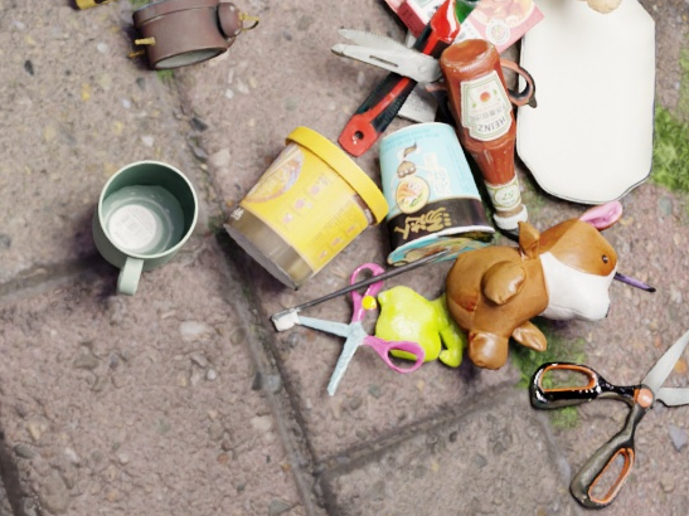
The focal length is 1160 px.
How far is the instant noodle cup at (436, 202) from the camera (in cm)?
113.6
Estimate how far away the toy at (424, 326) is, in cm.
113.2
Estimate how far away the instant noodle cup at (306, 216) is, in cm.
107.7
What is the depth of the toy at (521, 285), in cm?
113.6
